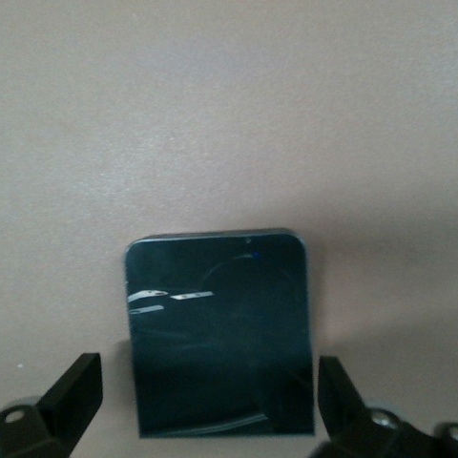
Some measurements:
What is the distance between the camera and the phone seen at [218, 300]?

~14.5 cm

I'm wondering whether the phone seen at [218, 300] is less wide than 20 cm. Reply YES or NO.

YES

